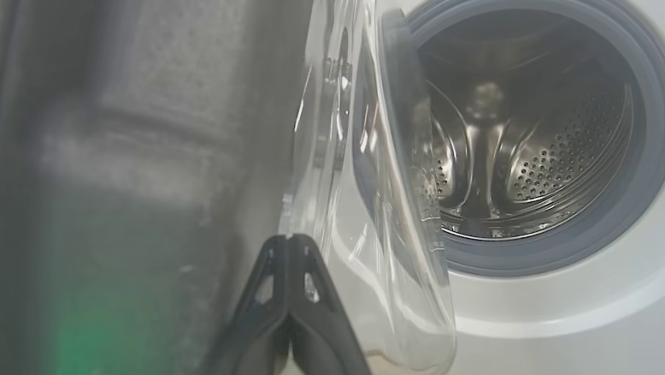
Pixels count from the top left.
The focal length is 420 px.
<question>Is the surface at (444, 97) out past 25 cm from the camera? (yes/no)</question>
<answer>Yes</answer>
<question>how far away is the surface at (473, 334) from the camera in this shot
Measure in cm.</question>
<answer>52.4 cm</answer>
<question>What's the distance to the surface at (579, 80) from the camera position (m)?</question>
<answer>0.415 m</answer>
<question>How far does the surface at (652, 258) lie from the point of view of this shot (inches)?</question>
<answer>17.6 in</answer>
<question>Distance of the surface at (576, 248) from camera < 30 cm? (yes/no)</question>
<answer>No</answer>
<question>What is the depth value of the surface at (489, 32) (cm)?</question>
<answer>41.1 cm</answer>
